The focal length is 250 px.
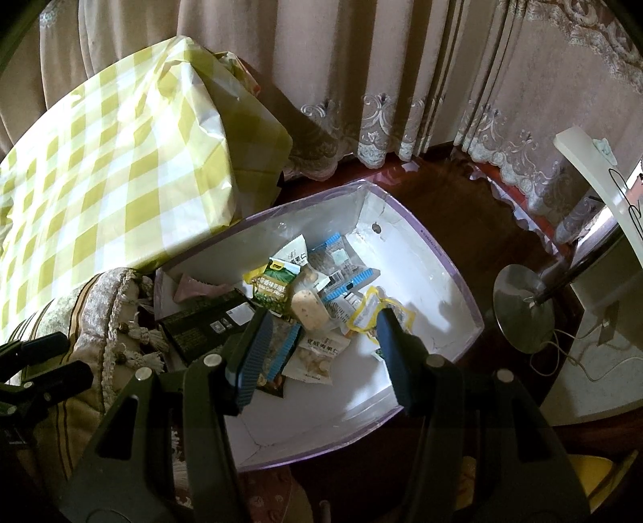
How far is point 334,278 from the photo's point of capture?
334mm

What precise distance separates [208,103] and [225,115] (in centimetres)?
7.7

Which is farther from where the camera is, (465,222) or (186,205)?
(465,222)

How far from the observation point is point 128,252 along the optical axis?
0.221m

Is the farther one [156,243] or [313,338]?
[313,338]

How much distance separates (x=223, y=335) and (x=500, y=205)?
1585 millimetres

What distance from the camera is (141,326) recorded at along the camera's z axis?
185 millimetres

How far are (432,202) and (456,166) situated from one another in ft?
1.486

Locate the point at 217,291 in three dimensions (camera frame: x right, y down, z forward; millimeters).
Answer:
(-147, 56, 314)

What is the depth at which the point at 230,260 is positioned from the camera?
0.311 metres

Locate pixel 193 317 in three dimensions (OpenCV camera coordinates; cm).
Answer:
(-14.2, 7.2, 23.6)

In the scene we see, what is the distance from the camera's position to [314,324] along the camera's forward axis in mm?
303

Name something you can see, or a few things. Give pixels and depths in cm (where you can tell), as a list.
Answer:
- yellow checked cloth (101, 169)
- black box (201, 324): 23.3 cm
- yellow-edged pouch (372, 308)
- green pea bag (273, 288): 31.4 cm
- white nut packet (318, 356): 29.2 cm

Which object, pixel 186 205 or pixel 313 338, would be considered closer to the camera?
pixel 186 205

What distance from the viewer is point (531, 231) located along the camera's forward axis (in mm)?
1143

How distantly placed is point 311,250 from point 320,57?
0.595 meters

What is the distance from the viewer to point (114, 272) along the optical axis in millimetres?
194

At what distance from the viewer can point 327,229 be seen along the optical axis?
36.9 centimetres
